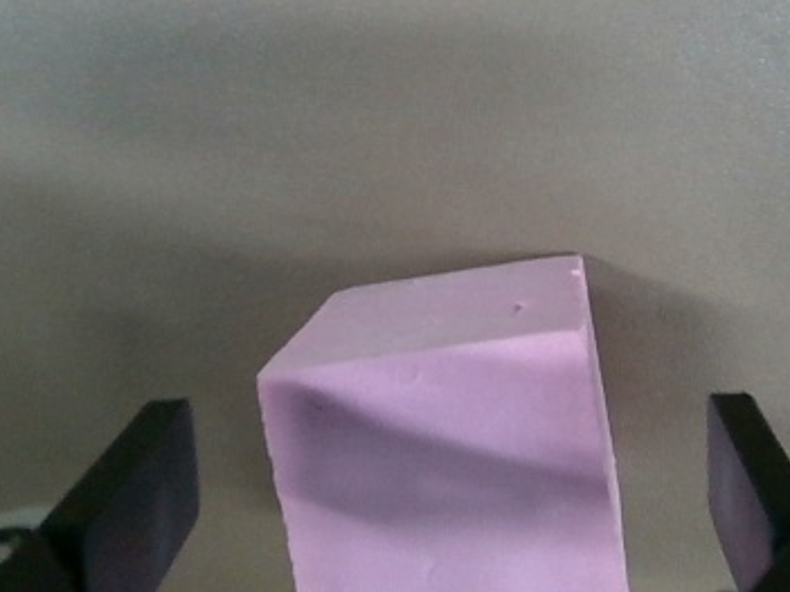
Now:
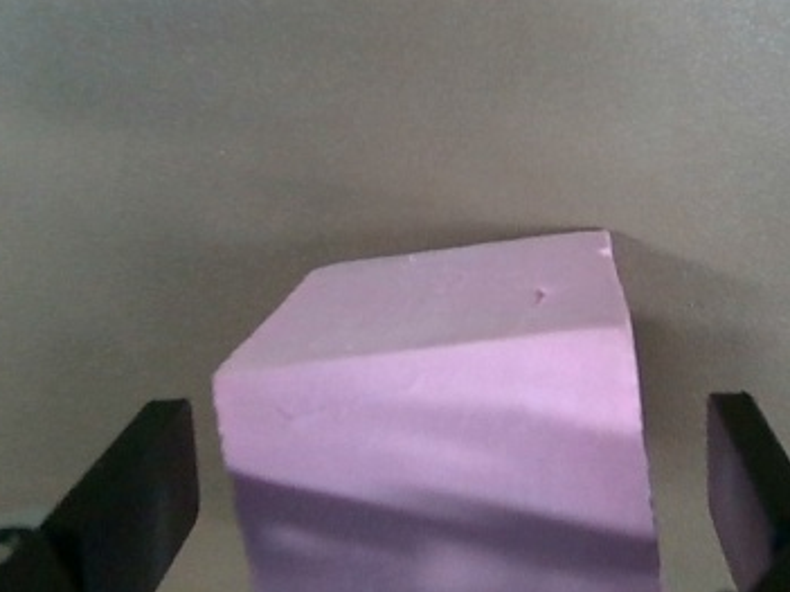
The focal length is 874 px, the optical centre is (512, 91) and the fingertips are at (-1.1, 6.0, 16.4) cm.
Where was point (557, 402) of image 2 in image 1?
[529, 390]
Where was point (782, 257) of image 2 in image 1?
[729, 275]
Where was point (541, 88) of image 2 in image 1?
[523, 135]
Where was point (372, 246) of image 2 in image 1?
[383, 272]
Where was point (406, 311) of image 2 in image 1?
[409, 322]
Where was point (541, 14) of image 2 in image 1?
[522, 73]
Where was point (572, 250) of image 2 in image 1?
[549, 272]
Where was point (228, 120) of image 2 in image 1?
[255, 158]
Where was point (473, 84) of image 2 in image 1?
[466, 131]
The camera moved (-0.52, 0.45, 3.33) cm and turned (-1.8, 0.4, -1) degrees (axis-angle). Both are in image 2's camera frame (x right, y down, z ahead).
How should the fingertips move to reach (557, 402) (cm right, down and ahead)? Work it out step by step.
In image 1: (529, 390)
Lens distortion: small
With the camera's turn undone = (529, 390) rotated by (1.8, -0.4, 1) degrees = (518, 360)
Shift in y = 360 - 402 = -42 px
Pixels from centre = 360 - 91 = 269 px
Depth = (focal length · move down - pixels from centre · move ahead) / shift = (874 · 0.45 - 269 · 3.33) / (-42) = (393.3 - 895.77) / (-42) = -502.47 / (-42) = 12.0 cm
Right of the camera = (x - centre x) · depth / focal length = (557 - 512) · 12.0 / 874 = 0.6 cm
Down from the camera = (y - centre y) · depth / focal length = (402 - 91) · 12.0 / 874 = 4.3 cm
Offset = (right, down, depth) - fingertips = (0.6, 4.3, 12.0) - (-1.1, 6.0, 16.4) = (1.7, -1.7, -4.4) cm
Is that point where the fingertips would close? no
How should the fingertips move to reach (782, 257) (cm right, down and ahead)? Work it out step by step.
In image 1: (729, 275)
Lens distortion: small
With the camera's turn undone = (729, 275) rotated by (1.8, -0.4, 1) degrees = (718, 250)
Shift in x = 718 - 782 = -64 px
Pixels from centre = 718 - 512 = 206 px
Depth = (focal length · move right - pixels from centre · move ahead) / shift = (874 · (-0.52) - 206 · 3.33) / (-64) = (-454.48 - 685.98) / (-64) = -1140.46 / (-64) = 17.8 cm
Right of the camera = (x - centre x) · depth / focal length = (782 - 512) · 17.8 / 874 = 5.5 cm
Down from the camera = (y - centre y) · depth / focal length = (257 - 91) · 17.8 / 874 = 3.4 cm
Offset = (right, down, depth) - fingertips = (5.5, 3.4, 17.8) - (-1.1, 6.0, 16.4) = (6.6, -2.6, 1.4) cm
Is that point where the fingertips would close? no
